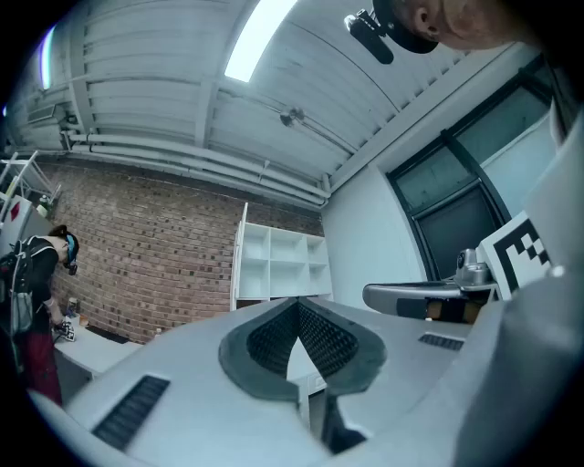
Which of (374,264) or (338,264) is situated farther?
(338,264)

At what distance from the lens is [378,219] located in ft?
4.366

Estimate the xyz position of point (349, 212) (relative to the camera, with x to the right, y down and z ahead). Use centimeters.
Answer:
(71.2, -26.6, 169.6)

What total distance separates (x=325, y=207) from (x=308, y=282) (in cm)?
127.8

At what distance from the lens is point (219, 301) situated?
1.071 meters

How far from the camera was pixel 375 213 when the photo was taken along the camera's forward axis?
1370 millimetres

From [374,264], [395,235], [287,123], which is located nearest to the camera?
[287,123]

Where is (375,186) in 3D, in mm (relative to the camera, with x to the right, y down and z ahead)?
(937, -531, 1406)

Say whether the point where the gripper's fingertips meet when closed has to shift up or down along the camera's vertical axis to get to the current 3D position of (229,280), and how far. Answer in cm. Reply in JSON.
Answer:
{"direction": "down", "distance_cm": 39.9}

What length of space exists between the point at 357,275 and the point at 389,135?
1.627 m

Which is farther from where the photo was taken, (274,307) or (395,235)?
(395,235)

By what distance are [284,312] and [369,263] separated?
1.502 meters

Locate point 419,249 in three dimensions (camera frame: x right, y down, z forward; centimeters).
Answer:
(120.9, 16.3, 105.4)

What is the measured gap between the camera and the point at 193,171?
48.75 inches

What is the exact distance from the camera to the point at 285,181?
1.500 meters

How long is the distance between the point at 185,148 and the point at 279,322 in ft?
5.269

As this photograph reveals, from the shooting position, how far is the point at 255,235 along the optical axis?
140.8 cm

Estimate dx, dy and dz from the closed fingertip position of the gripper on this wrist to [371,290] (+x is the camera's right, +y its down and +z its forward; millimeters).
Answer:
(71, 5, 12)

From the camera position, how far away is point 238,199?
157.1cm

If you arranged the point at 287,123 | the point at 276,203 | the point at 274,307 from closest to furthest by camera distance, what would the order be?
1. the point at 274,307
2. the point at 287,123
3. the point at 276,203

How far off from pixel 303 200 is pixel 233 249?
1124 mm

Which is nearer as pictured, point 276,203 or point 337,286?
point 337,286

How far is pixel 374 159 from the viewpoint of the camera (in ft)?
4.665

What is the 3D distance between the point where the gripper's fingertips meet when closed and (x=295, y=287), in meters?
1.416

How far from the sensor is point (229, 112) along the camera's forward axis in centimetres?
104.9

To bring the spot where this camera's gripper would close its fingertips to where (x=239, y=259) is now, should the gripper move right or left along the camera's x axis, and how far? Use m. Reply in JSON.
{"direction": "left", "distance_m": 0.328}

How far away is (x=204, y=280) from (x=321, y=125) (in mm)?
1936
